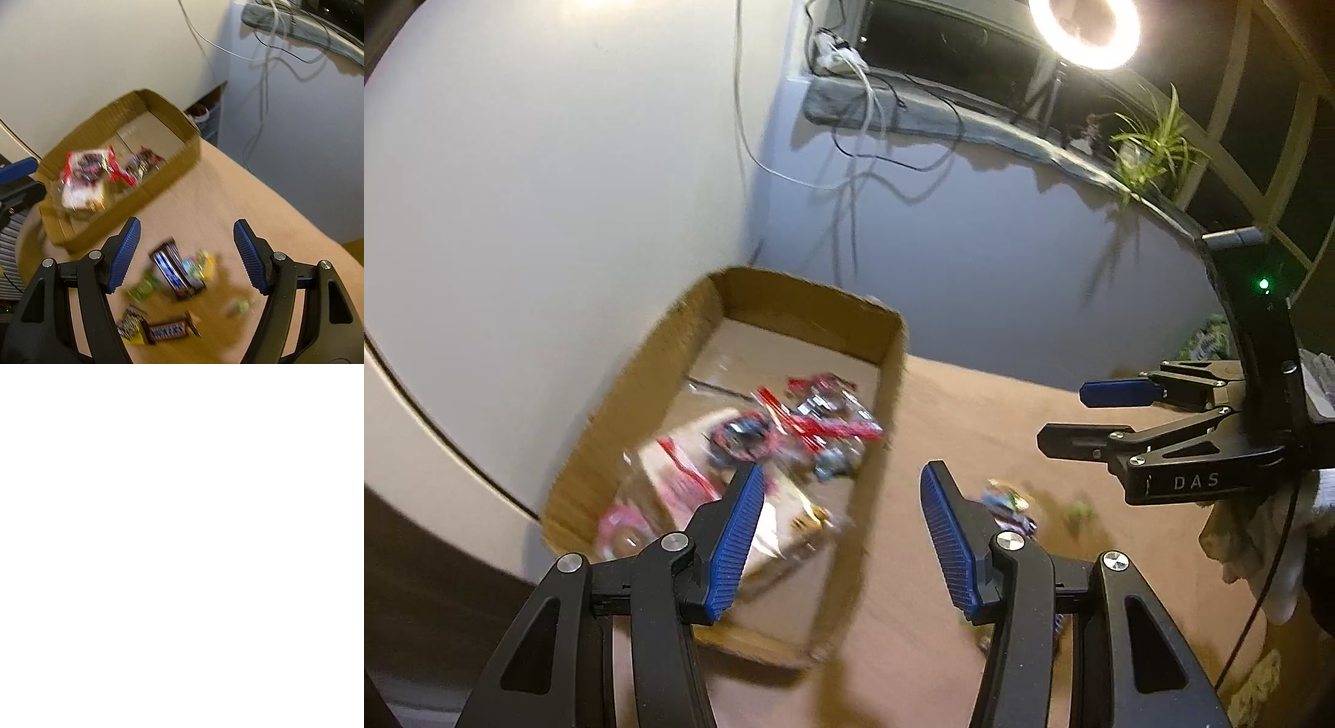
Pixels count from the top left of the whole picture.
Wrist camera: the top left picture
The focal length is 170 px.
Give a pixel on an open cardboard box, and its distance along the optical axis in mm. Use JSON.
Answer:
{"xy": [162, 187], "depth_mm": 241}

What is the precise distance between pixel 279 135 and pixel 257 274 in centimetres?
62.3

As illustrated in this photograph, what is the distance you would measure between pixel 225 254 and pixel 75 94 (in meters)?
0.34

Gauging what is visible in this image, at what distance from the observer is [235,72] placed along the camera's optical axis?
0.50 meters

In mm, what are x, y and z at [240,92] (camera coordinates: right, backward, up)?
(215, -553, 331)

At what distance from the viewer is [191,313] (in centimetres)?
17.0

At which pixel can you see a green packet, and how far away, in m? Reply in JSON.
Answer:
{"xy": [142, 288], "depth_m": 0.189}

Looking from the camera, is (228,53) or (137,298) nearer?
(137,298)

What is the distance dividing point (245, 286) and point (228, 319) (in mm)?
50

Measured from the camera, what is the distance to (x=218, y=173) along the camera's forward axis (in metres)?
0.25

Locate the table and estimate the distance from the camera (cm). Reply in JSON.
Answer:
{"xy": [268, 212], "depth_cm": 21.4}

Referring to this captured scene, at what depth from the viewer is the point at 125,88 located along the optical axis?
0.997 feet

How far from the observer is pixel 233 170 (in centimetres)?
25.0

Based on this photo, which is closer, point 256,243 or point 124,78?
point 256,243

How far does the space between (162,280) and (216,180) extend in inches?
6.10

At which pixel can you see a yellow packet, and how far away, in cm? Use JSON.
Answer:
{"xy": [207, 263], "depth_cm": 18.7}

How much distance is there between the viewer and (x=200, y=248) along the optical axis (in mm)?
207

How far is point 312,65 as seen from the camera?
279mm

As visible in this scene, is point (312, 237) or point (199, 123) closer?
point (312, 237)

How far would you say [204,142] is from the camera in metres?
0.28

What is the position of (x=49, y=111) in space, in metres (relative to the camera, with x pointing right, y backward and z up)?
(-0.224, -0.210, 0.118)
